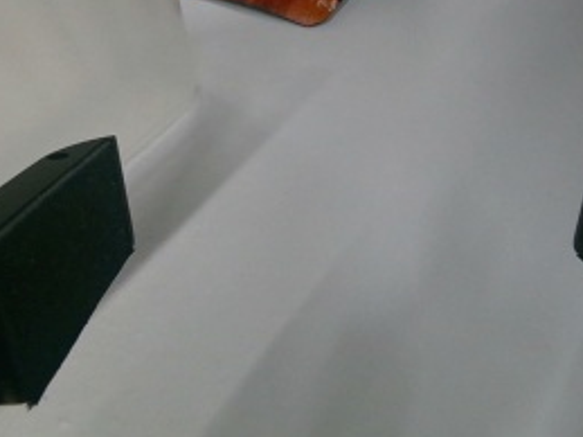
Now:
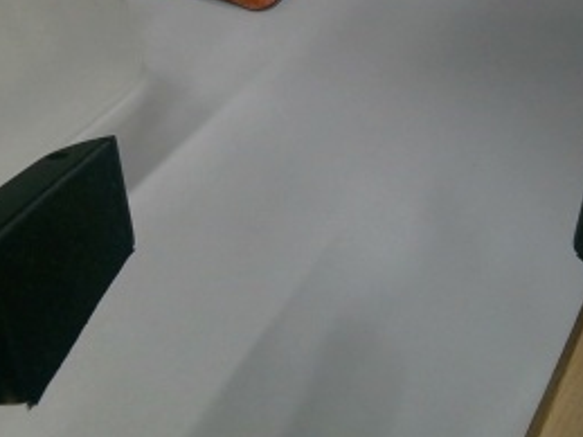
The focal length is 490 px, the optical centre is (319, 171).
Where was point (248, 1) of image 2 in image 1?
[300, 16]
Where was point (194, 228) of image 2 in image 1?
[254, 257]
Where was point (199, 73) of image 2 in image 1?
[253, 92]
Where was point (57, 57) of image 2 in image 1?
[116, 81]
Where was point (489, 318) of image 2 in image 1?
[573, 362]
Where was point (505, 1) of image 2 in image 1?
[571, 12]
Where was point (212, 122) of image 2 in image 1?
[268, 144]
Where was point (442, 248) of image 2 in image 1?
[517, 283]
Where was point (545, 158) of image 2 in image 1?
out of view
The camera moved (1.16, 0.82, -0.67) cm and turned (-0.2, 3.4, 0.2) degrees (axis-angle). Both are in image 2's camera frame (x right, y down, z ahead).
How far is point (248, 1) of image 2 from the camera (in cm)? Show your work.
Match in image 1: (300, 16)
Lens distortion: small
Corrected for the turn = (300, 16) rotated by (0.2, -3.4, -0.2) degrees = (270, 14)
Parallax in x = 270 − 248 = 22 px
Pixels from centre = 270 − 319 = -49 px
Depth = (focal length × move right − pixels from centre × move ahead) ÷ parallax = (490 × 1.16 − (-49) × (-0.67)) ÷ 22 = (568.4 − 32.83) ÷ 22 = 535.57 ÷ 22 = 24.3 cm
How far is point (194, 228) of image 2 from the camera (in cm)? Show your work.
Match in image 1: (254, 257)
Lens distortion: small
Corrected for the turn = (254, 257) rotated by (0.2, -3.4, -0.2) degrees = (224, 256)
Parallax in x = 224 − 194 = 30 px
Pixels from centre = 224 − 319 = -95 px
Depth = (focal length × move right − pixels from centre × move ahead) ÷ parallax = (490 × 1.16 − (-95) × (-0.67)) ÷ 30 = (568.4 − 63.65) ÷ 30 = 504.75 ÷ 30 = 16.8 cm
